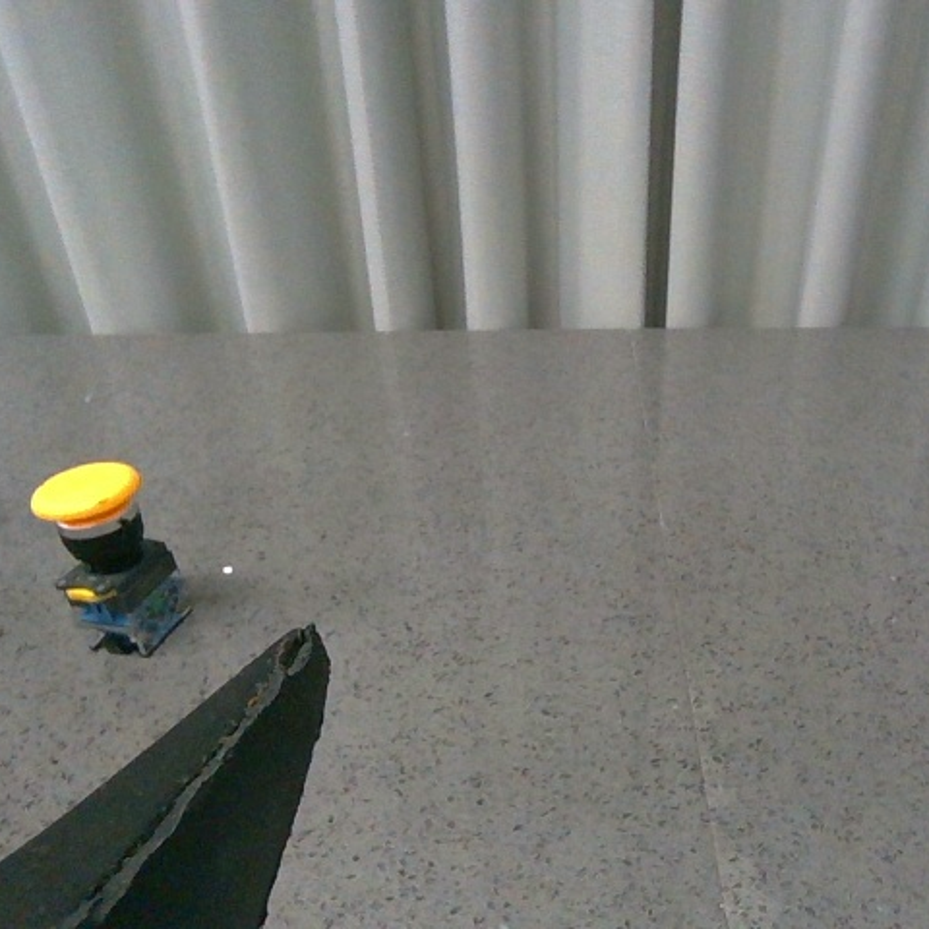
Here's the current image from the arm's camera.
Question: Should the round yellow cap near (93, 492) be moved right or left so that it lands in the horizontal middle of the photo?
Answer: right

Question: Quick one: the round yellow cap near (93, 492) wider than 7 cm? Yes or no?
Answer: No

